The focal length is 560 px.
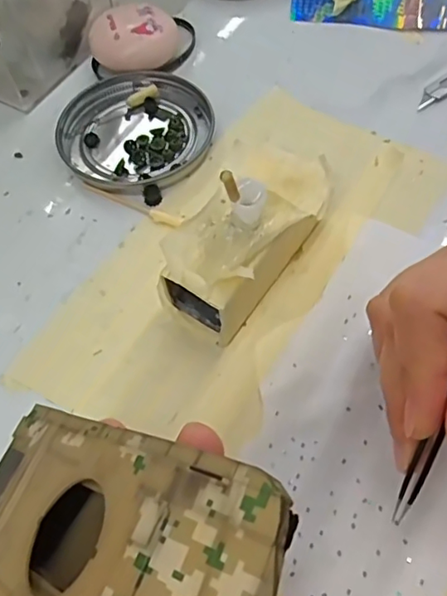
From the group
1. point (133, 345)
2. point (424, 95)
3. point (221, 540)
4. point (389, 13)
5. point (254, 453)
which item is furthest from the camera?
point (389, 13)

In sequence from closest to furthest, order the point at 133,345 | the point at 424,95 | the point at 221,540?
1. the point at 221,540
2. the point at 133,345
3. the point at 424,95

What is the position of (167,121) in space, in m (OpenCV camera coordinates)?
(-0.030, -0.094, 0.296)

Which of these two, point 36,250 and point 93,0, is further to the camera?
point 93,0

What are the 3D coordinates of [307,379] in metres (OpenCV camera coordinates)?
(0.033, 0.032, 0.222)

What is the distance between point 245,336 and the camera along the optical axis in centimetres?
23.3

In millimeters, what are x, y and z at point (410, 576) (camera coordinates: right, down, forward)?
(62, 92, 186)

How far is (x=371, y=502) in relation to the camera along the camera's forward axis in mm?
198

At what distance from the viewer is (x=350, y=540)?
0.193 meters

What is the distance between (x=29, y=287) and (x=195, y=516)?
176 millimetres

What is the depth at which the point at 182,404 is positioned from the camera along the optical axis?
0.729 feet

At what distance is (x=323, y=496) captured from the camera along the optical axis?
0.660ft

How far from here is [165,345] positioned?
0.770 ft

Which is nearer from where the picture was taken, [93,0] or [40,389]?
[40,389]

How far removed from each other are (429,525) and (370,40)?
265mm

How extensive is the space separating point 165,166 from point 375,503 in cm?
18.1

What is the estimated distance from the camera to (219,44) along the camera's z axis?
32.3 centimetres

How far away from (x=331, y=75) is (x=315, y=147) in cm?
5.6

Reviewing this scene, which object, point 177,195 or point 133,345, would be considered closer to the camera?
point 133,345

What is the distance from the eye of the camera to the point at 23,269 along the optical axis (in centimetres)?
25.6

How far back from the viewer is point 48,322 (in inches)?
9.54

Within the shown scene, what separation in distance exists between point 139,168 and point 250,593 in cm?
22.9

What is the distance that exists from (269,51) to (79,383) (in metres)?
0.220
